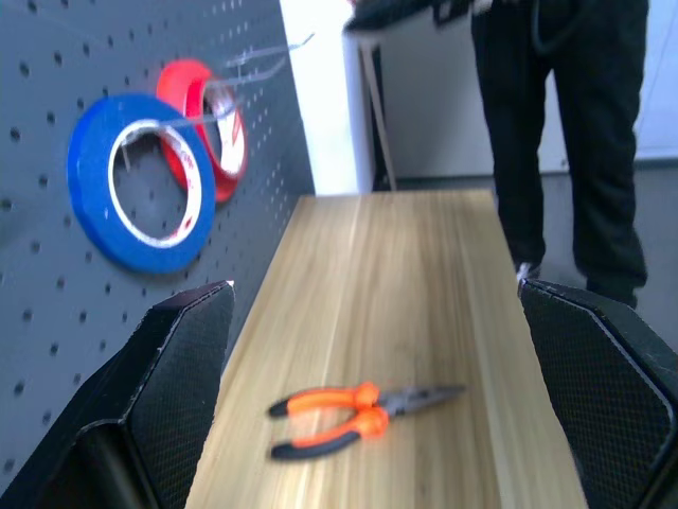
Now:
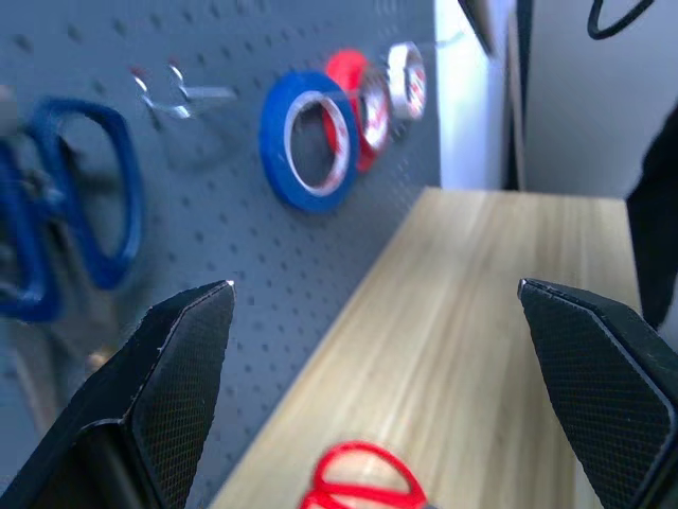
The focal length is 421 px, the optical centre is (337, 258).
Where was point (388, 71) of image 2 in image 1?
[239, 81]
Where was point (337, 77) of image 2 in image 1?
[172, 96]
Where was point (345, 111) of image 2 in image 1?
[189, 136]
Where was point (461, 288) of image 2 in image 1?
[353, 310]
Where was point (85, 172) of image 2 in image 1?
out of view
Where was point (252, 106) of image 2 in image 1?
[48, 151]
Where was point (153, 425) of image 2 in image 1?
on the gripper
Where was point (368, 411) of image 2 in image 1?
[274, 487]
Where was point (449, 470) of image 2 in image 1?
out of view
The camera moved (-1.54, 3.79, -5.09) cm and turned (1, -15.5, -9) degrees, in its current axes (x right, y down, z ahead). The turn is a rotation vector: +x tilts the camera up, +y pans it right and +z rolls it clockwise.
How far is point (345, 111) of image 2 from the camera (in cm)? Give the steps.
Same point in image 1: (189, 136)
Lens distortion: small
Corrected for the turn = (189, 136) rotated by (-1, 15.5, 9) degrees = (327, 138)
Parallax in y = 138 - 111 = 27 px
Pixels from centre = 138 - 258 = -120 px
Depth = (focal length * move down - pixels from centre * move ahead) / parallax = (421 * 3.79 - (-120) * (-5.09)) / 27 = (1595.59 - 610.8) / 27 = 984.79 / 27 = 36.5 cm
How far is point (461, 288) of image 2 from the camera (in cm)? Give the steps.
Same point in image 1: (353, 310)
Lens distortion: small
Corrected for the turn = (353, 310) rotated by (-1, 15.5, 9) degrees = (461, 331)
Parallax in y = 331 - 288 = 43 px
Pixels from centre = 331 - 258 = 73 px
Depth = (focal length * move down - pixels from centre * move ahead) / parallax = (421 * 3.79 - 73 * (-5.09)) / 43 = (1595.59 - (-371.57)) / 43 = 1967.16 / 43 = 45.7 cm
